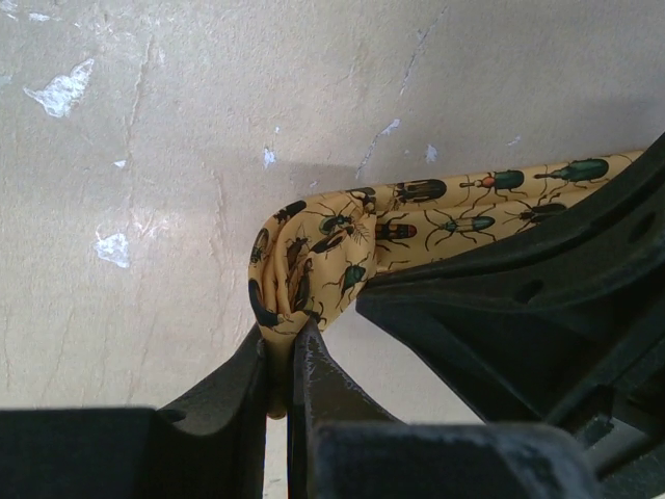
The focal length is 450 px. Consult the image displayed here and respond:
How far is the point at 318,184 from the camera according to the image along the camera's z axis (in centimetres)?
20.0

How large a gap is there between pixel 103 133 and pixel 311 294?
0.375ft

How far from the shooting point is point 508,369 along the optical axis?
0.474 ft

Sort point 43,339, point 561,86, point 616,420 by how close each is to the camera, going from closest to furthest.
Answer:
1. point 616,420
2. point 561,86
3. point 43,339

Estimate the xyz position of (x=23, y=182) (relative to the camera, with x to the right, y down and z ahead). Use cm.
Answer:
(-13.5, -2.9, 18.7)

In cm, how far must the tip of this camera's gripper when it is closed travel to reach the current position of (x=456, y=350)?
6.0

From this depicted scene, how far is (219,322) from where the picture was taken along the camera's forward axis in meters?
0.22

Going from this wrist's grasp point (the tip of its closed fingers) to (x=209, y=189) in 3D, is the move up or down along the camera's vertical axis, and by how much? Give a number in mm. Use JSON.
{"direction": "up", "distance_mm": 53}

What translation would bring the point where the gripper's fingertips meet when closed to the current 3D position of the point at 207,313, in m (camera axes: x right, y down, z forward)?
(-0.049, 0.006, 0.074)

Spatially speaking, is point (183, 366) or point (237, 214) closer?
point (237, 214)

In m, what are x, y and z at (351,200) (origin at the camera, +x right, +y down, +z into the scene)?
(0.008, -0.021, 0.189)

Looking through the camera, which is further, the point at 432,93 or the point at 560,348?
the point at 432,93

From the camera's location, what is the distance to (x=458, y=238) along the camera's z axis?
203mm

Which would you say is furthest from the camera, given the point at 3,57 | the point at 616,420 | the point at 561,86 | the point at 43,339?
the point at 43,339

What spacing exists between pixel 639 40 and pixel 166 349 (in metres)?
0.26

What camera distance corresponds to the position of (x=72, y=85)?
174 millimetres

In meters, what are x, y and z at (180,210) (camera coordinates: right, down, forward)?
(-0.069, -0.018, 0.199)

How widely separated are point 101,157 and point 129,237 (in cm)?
3.8

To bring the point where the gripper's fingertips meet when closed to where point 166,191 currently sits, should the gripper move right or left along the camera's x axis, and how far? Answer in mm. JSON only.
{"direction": "left", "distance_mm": 59}

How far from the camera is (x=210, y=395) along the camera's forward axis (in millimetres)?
84

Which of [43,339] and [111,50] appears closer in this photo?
[111,50]

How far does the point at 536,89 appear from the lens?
191 mm

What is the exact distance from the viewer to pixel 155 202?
19.6 cm

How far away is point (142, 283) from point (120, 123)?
75 mm

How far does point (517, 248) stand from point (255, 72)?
12.0 centimetres

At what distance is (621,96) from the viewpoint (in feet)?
0.64

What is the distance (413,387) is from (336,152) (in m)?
0.14
